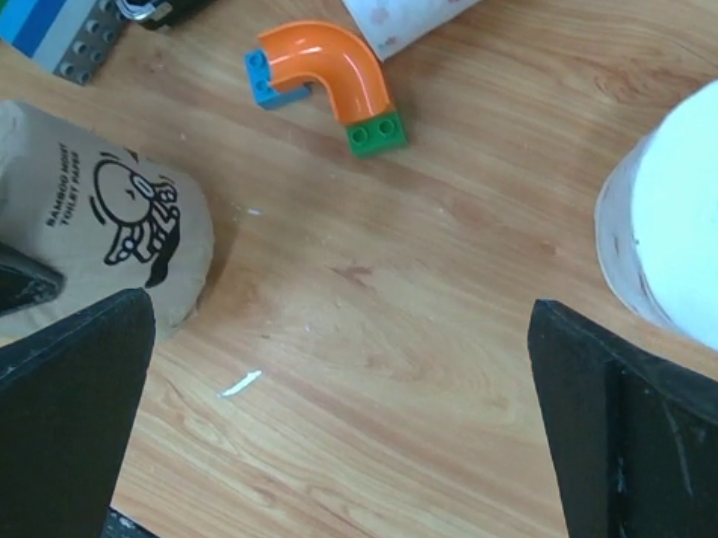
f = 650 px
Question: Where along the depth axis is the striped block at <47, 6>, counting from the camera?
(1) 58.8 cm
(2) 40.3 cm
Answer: 2

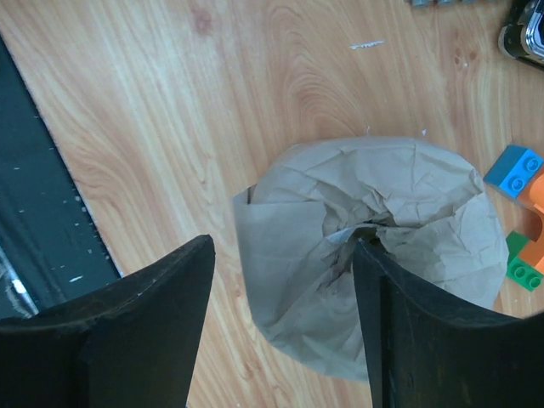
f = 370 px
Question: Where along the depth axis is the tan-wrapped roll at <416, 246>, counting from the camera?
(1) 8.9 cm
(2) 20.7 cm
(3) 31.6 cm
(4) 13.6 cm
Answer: 4

